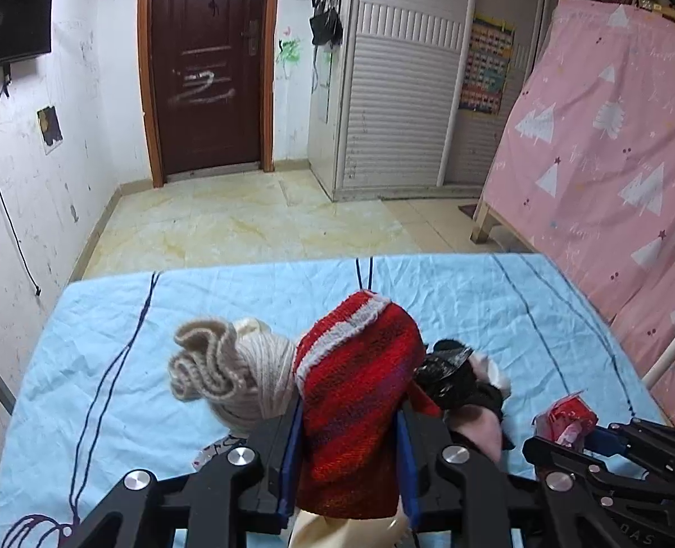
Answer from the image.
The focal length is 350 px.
Q1. how much further back is the beige knitted sock seen at [228, 373] compared to the spot at [286, 503]
[millimeters] Format: JSON
A1. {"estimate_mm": 79}

Q2. From where this photo was taken, how far away is the red knitted sock seen at [357, 401]? [millimeters] Format: JSON
A2. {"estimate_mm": 100}

Q3. the spot at [495, 164] vs the spot at [235, 378], which is further away
Format: JSON
A3. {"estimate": "spot at [495, 164]"}

Q4. When you look at this photo, can you tell me which of the two, the spot at [261, 26] or the spot at [55, 282], is positioned farther away from the camera that took it? Format: JSON
A4. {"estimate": "spot at [261, 26]"}

Q5. Work out how far the spot at [226, 248] is from the camera's viewpoint. [millimeters] Format: JSON
A5. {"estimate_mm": 1670}

